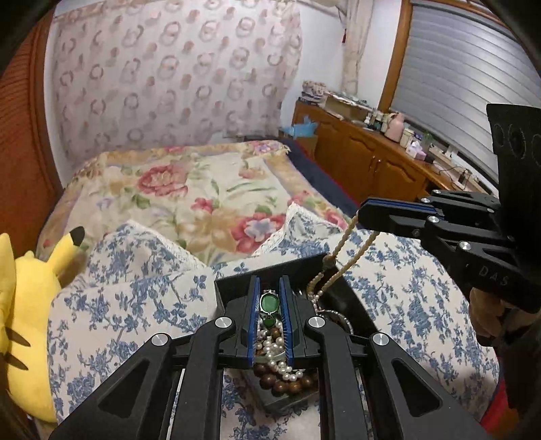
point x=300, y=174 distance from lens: 1094 millimeters
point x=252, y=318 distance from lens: 84 millimeters
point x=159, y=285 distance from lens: 222 millimeters
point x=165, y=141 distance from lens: 1622 millimeters
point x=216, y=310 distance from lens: 217 millimeters
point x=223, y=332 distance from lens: 73 millimeters
